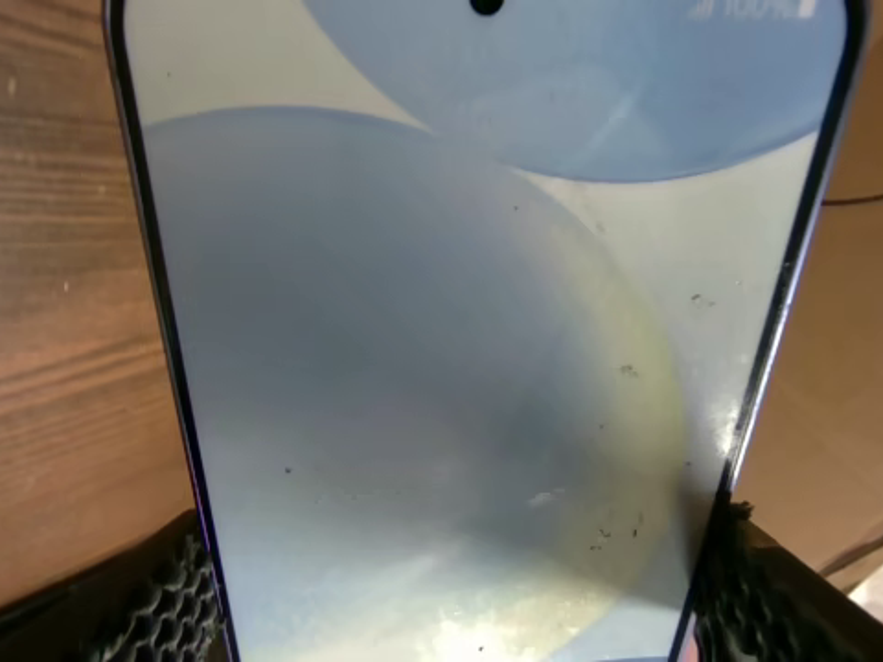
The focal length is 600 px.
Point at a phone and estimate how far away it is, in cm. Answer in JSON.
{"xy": [479, 192], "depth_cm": 6.7}
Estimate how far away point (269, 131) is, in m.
0.064
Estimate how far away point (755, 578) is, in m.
0.079
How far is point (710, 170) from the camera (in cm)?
6.5
